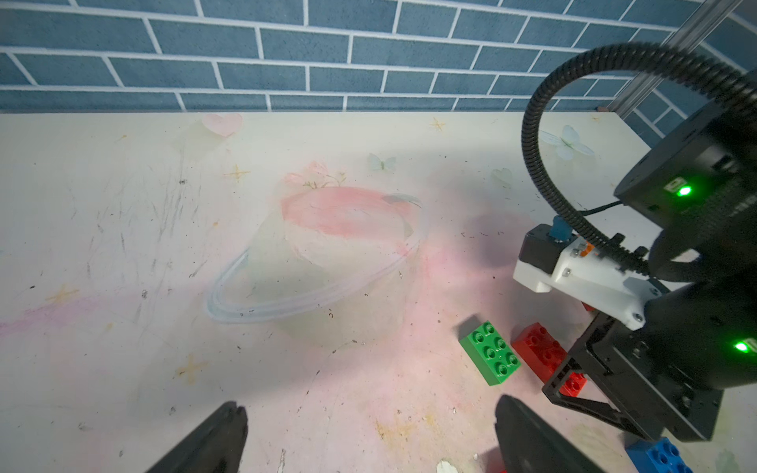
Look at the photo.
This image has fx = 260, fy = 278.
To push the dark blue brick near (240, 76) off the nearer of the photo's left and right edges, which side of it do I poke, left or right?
right

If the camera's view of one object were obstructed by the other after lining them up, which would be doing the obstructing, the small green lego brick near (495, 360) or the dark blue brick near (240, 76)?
the small green lego brick

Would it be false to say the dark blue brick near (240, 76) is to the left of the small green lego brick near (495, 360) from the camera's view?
no

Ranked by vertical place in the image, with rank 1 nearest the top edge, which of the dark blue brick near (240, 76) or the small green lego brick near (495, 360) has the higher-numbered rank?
the small green lego brick

